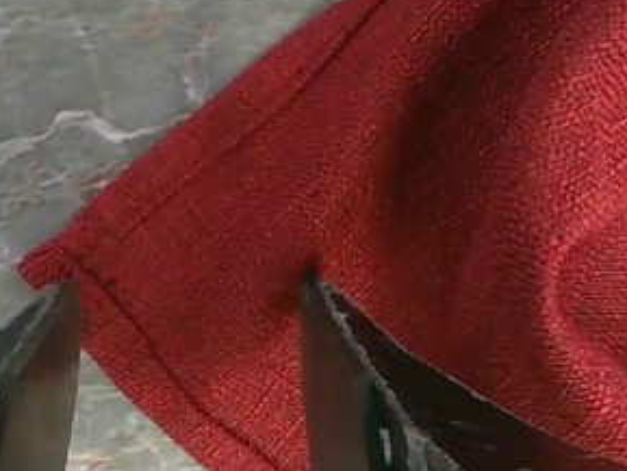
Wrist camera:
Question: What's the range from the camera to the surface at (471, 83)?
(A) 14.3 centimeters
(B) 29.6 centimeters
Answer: A

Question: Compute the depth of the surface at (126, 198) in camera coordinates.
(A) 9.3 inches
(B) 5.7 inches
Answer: B

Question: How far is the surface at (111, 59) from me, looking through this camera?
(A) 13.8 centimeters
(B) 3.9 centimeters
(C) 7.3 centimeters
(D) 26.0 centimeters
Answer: A

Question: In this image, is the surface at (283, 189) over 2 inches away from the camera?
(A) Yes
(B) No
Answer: A

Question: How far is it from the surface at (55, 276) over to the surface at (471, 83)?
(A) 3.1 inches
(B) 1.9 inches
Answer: A

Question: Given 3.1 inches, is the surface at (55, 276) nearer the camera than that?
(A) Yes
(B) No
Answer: B

